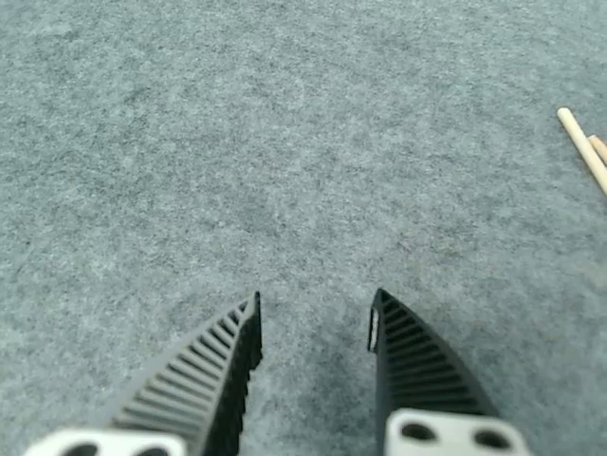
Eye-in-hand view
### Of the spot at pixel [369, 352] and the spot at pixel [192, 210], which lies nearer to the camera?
spot at pixel [369, 352]

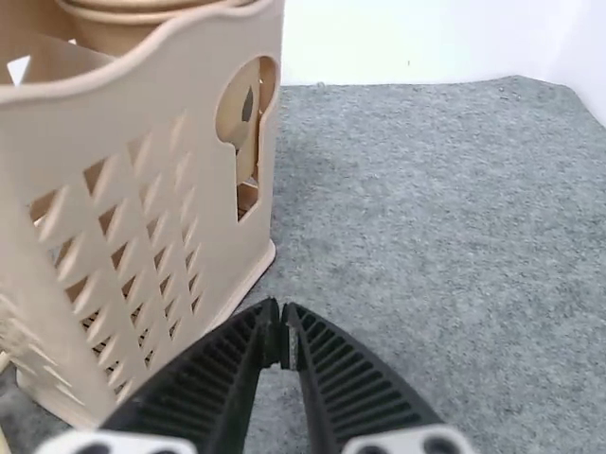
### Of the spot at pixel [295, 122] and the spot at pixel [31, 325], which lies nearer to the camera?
spot at pixel [31, 325]

